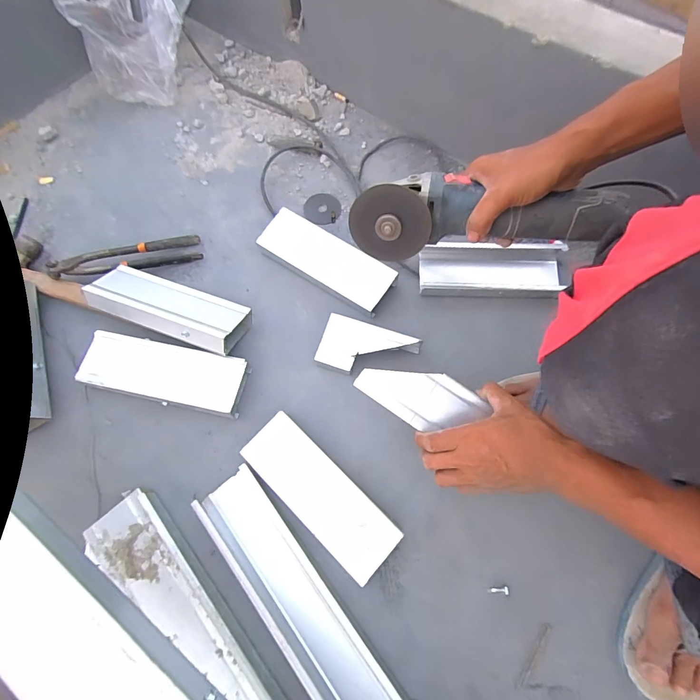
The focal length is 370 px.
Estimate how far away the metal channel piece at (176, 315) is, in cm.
53.9
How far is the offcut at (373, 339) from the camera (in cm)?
53.4
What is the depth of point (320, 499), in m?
0.449
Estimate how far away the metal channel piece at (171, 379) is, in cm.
52.7
